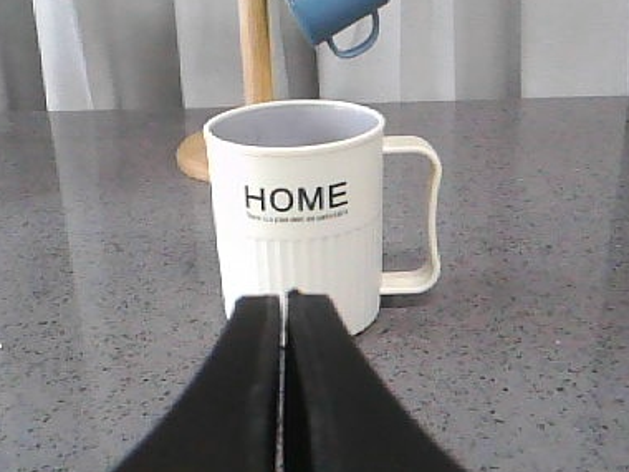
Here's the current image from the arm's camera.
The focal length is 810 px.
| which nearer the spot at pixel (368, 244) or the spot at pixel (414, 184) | the spot at pixel (368, 244) |
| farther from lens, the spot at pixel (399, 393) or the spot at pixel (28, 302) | the spot at pixel (28, 302) |
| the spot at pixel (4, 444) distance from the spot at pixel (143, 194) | 26 cm |
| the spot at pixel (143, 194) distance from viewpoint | 56 cm |
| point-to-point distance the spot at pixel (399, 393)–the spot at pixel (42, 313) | 19 cm |
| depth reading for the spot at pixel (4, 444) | 32 cm |
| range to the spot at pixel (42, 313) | 41 cm |
